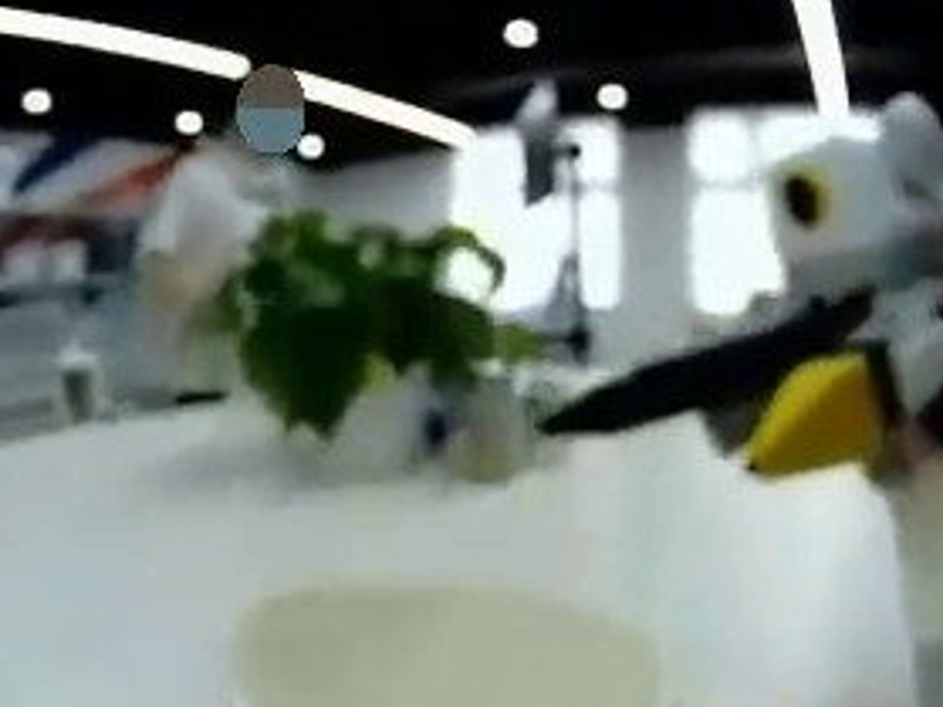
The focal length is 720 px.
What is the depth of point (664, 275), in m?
5.212
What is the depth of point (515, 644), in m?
0.121
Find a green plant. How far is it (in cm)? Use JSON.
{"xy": [326, 312], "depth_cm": 70.0}
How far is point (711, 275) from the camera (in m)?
5.009
